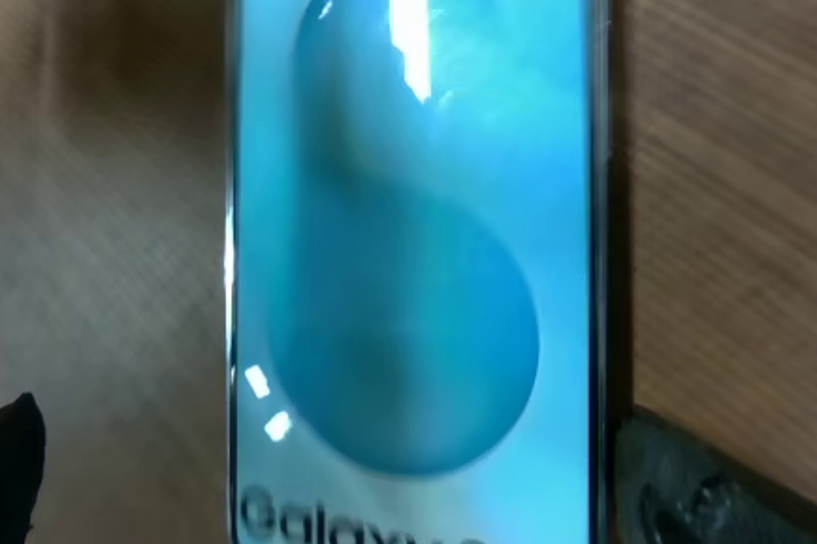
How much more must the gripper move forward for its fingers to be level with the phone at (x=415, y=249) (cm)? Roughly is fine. Estimated 2 cm.
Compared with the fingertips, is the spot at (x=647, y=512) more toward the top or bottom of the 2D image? The spot at (x=647, y=512) is closer to the bottom edge than the fingertips.
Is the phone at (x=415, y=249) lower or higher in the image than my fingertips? The phone at (x=415, y=249) is higher in the image.
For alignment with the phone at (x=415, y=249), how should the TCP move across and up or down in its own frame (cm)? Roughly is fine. The gripper should go 1 cm to the right and 2 cm up.
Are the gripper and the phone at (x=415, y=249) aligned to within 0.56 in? no
